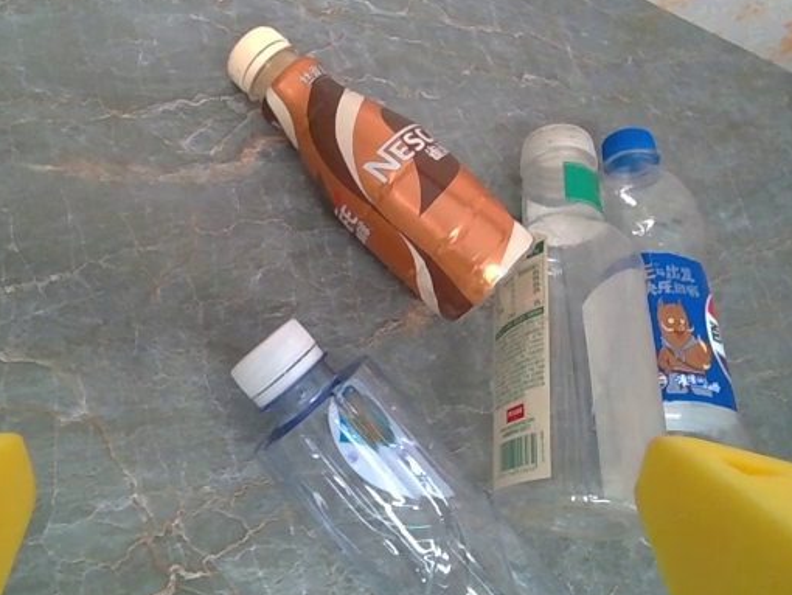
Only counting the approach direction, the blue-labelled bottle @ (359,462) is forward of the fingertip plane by 8.3 cm.
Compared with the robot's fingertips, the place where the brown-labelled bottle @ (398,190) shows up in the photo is higher.
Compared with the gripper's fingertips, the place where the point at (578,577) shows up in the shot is lower.
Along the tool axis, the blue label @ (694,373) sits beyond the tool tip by 15.9 cm.
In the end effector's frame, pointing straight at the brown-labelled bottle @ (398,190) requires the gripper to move down.
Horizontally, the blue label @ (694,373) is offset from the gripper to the right.
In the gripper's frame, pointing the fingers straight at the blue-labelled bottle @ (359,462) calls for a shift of 0.9 cm to the right and 8.5 cm down.
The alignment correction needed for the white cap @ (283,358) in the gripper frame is 1.8 cm to the left and 6.0 cm down.
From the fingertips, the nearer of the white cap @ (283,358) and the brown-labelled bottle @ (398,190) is the white cap.
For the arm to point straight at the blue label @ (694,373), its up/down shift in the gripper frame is 10.7 cm down.
